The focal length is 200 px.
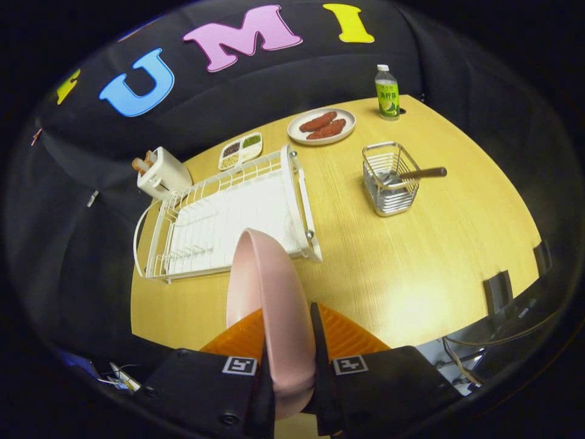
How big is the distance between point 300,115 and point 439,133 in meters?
0.426

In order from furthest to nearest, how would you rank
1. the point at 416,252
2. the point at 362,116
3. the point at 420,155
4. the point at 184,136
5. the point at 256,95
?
1. the point at 184,136
2. the point at 256,95
3. the point at 362,116
4. the point at 420,155
5. the point at 416,252

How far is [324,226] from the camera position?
0.355m

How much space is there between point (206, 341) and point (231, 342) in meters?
0.321

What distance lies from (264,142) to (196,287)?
50.7cm

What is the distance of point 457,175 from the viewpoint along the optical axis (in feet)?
1.038

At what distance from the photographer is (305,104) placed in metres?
0.653

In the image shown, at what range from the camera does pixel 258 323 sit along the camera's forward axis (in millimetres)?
106

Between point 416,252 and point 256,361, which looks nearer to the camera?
point 256,361

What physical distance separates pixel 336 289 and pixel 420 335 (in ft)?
0.525

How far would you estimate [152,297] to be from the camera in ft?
1.290

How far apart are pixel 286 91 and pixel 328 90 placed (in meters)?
0.159

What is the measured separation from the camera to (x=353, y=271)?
29.0cm

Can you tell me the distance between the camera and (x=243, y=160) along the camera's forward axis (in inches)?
21.62

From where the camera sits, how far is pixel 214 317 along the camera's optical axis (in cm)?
31.8

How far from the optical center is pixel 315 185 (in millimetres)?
418

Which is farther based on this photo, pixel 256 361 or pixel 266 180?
pixel 266 180

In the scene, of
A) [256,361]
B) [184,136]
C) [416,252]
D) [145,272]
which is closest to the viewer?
[256,361]

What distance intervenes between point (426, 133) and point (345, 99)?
40.1 centimetres

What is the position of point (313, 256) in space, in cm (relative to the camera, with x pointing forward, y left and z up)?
(30.5, -3.3, -6.7)

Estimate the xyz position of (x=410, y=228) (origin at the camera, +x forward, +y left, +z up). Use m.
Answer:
(0.295, -0.198, -0.015)

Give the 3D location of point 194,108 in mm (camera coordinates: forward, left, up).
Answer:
(569, 368, 478)
